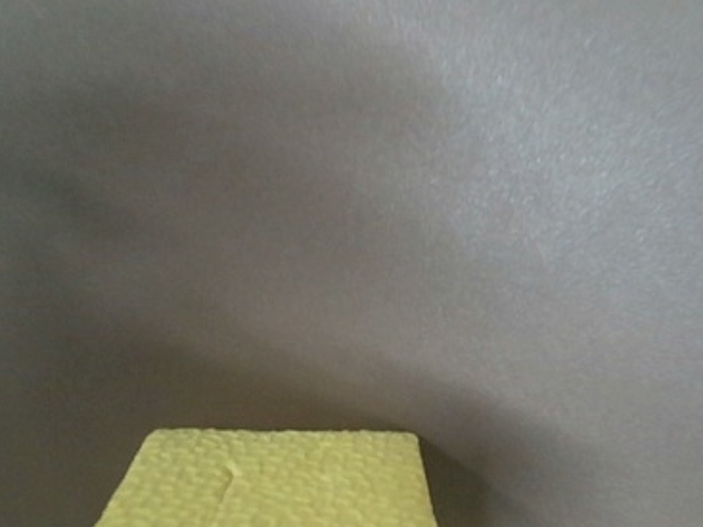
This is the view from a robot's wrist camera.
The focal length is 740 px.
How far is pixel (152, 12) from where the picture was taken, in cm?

About 14.5cm.

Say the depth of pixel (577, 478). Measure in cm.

It's 16.4cm away.

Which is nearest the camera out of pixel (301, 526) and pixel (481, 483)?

Pixel (301, 526) is nearer.

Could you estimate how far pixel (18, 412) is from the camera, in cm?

Around 16.0cm.

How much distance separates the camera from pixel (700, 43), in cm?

About 14.6cm.

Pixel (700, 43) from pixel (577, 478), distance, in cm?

Best guess: 9.7cm.

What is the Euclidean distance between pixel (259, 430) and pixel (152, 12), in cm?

Straight line: 8.8cm.

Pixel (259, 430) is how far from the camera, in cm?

Approximately 16.2cm.

